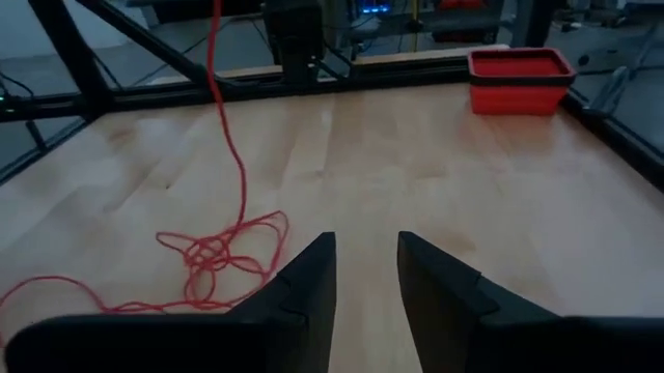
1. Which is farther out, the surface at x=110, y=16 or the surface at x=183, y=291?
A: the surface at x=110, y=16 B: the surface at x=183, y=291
A
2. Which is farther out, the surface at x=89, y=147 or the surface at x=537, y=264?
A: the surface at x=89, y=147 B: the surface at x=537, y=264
A
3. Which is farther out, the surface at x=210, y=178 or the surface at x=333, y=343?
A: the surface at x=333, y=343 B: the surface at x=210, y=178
B
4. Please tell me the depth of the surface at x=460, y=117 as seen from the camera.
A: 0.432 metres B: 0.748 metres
A
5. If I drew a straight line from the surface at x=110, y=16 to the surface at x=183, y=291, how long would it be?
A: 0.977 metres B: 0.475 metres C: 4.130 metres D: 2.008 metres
B
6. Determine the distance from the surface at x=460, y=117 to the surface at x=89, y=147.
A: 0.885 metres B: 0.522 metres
B
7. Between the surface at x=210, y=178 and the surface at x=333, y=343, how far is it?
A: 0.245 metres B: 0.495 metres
A
